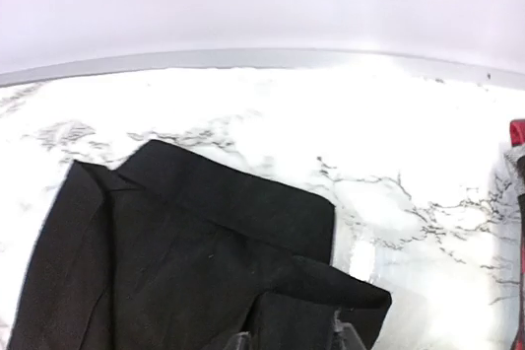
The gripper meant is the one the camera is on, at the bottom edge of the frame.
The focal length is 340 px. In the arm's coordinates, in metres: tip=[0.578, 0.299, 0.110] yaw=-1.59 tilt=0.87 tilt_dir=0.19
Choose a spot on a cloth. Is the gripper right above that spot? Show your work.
Cloth: pixel (181, 291)
Where the gripper would land: (319, 327)
Gap right in the picture ≈ -0.085 m
Gap up in the picture ≈ 0.021 m
Picture right, in the arm's axes = (cos(yaw), sin(yaw)) = (cos(-1.59), sin(-1.59)) = (-0.019, -1.000)
Picture up, in the arm's axes = (-sin(yaw), cos(yaw)) = (1.000, -0.019)
Move = gap right * picture right + gap up * picture up = -0.085 * (-0.019, -1.000) + 0.021 * (1.000, -0.019) = (0.023, 0.085) m
Target = tip + move = (0.578, 0.299) + (0.023, 0.085) = (0.601, 0.384) m
Distance to move = sqrt(0.023^2 + 0.085^2) = 0.088 m
Lined up (within 0.02 m)? 0.088 >= 0.02, so no
